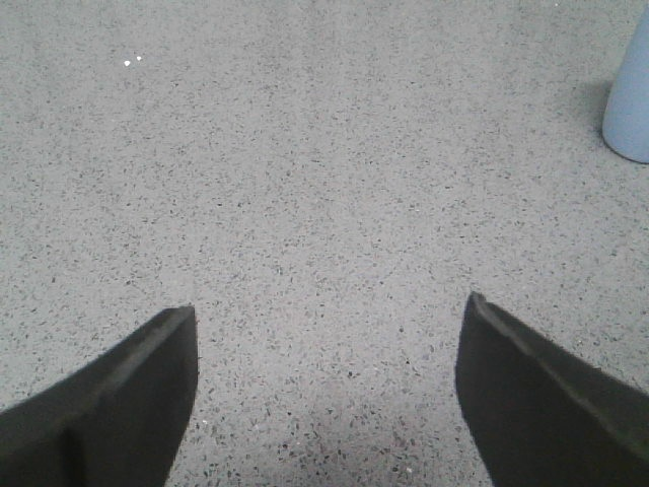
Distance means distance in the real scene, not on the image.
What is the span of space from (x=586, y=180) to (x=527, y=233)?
7.0 cm

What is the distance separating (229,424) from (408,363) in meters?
0.104

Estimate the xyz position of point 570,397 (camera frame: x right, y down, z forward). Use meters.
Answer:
(0.036, 0.026, 0.075)

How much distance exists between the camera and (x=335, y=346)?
0.959 ft

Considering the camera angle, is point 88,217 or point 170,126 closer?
point 88,217

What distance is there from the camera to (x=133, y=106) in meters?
0.422

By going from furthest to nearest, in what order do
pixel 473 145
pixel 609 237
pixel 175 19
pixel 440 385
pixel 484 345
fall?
pixel 175 19 → pixel 473 145 → pixel 609 237 → pixel 440 385 → pixel 484 345

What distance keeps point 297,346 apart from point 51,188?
8.82 inches

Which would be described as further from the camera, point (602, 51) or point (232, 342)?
point (602, 51)

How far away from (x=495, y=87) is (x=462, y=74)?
3.0cm

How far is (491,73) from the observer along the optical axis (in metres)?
0.436

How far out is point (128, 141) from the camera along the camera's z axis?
397 millimetres

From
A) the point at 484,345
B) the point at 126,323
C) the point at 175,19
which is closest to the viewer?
the point at 484,345

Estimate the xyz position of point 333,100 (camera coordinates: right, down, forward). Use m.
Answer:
(0.007, -0.101, 0.420)

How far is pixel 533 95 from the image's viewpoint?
41.7 cm

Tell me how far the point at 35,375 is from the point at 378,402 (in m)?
0.195

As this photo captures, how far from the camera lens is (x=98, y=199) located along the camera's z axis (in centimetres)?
36.2

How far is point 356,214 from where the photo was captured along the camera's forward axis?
1.143 feet

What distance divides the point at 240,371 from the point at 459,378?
0.645ft

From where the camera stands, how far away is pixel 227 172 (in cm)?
37.4

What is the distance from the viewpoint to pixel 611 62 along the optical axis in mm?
440

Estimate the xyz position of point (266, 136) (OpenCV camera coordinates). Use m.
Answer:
(-0.047, -0.067, 0.397)

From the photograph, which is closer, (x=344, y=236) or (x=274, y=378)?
(x=274, y=378)
